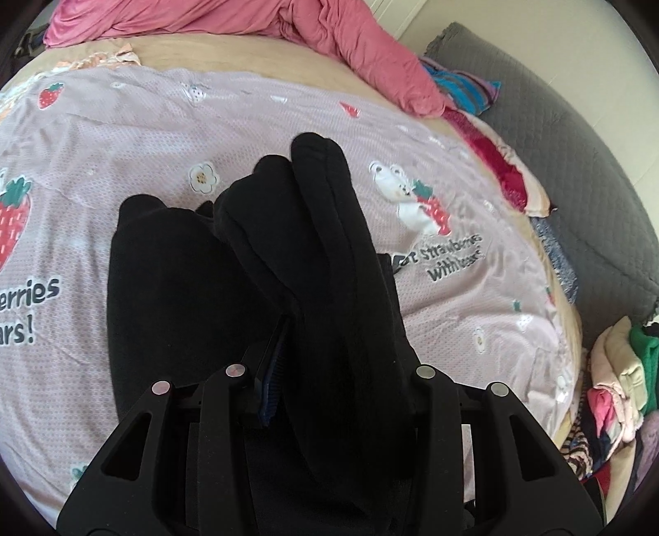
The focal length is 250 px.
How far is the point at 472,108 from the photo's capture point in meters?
0.99

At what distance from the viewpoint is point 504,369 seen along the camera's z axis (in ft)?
0.91

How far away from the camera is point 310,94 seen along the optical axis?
0.41 meters

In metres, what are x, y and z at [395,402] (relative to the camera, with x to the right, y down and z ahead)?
(0.020, 0.043, 0.069)

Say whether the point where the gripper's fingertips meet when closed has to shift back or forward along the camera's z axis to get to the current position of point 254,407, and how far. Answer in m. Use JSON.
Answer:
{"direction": "back", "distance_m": 0.067}

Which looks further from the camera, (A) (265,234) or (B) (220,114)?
(B) (220,114)

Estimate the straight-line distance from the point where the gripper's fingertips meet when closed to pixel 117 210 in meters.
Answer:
0.20

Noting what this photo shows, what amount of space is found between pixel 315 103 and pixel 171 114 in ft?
0.81

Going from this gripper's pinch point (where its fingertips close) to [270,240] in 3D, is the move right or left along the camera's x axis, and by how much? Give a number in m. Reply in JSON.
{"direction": "left", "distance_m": 0.027}

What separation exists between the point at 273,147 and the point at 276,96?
0.523 feet

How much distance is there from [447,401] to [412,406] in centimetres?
1.1

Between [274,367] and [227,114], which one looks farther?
[227,114]

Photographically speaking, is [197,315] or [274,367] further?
[197,315]

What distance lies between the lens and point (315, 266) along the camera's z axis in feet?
0.38

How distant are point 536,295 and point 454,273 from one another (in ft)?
1.04

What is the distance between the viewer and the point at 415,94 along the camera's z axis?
63.7cm

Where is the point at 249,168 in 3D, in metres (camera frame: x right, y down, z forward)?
(-0.084, -0.100, 0.246)

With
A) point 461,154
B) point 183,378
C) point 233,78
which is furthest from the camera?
point 461,154

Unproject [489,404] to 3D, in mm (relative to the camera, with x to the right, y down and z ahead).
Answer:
(49, 43, 58)

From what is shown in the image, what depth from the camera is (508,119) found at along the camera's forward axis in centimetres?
94.4

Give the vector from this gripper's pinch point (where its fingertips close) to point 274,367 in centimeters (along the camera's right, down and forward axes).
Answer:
(-1.9, 0.1, -4.9)

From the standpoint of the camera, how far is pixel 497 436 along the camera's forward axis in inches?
1.77

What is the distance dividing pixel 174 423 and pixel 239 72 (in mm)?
536

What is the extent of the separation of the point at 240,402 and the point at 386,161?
15.47 inches

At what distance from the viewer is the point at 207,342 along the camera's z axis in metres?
0.12

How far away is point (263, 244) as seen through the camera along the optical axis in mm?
118

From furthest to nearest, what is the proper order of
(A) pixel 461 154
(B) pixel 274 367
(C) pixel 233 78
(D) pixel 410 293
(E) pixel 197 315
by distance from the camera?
1. (A) pixel 461 154
2. (C) pixel 233 78
3. (D) pixel 410 293
4. (E) pixel 197 315
5. (B) pixel 274 367
